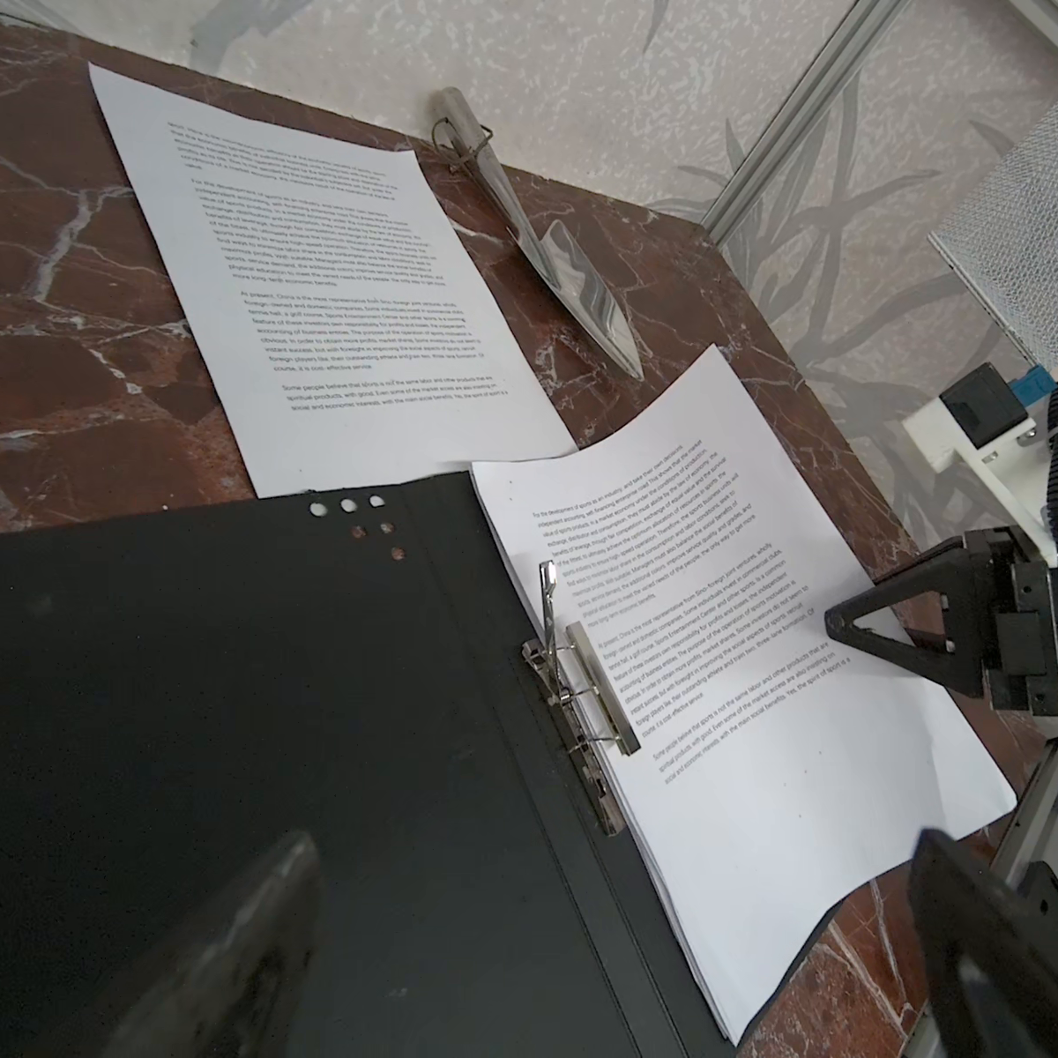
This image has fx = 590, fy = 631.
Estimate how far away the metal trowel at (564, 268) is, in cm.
49.6
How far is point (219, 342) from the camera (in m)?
0.311
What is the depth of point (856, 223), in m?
0.718
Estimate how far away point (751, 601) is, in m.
0.439
